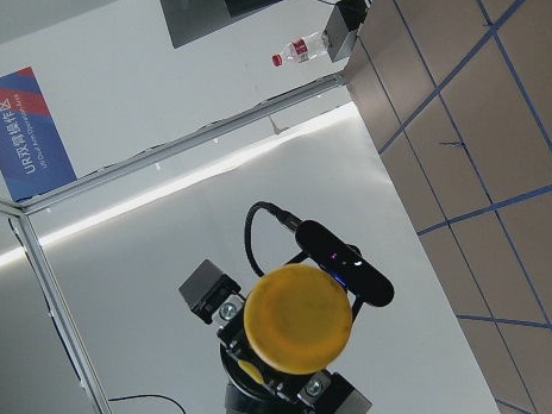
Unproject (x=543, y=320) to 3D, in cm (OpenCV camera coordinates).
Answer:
(48.9, 20.8, 98.4)

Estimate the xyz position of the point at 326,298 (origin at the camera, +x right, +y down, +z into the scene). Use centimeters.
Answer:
(3.1, 5.5, 33.3)

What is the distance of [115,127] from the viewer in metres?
2.767

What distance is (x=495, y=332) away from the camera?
1219mm

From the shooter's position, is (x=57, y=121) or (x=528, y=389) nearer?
(x=528, y=389)

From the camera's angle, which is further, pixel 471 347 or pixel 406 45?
pixel 471 347

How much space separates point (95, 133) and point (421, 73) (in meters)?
2.056

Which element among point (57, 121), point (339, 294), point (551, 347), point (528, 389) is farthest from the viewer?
point (57, 121)

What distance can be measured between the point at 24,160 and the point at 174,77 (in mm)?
826

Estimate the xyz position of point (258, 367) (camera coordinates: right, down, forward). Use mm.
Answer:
(-14, 131, 448)

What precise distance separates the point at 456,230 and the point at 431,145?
20.0 cm

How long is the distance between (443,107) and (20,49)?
243.5 centimetres

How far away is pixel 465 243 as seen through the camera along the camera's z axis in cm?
118.5

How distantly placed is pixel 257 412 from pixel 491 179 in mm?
675

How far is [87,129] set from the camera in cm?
276.6

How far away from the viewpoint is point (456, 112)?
3.270ft

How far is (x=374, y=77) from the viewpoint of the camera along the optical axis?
1309 millimetres

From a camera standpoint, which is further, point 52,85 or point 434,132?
point 52,85

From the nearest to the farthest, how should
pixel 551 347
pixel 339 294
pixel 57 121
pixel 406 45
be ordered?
pixel 339 294 → pixel 551 347 → pixel 406 45 → pixel 57 121

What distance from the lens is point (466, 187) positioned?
1.073 meters

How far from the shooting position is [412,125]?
1212 mm

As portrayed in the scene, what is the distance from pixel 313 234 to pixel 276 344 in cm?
12.9

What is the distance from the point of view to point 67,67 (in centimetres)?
279.9
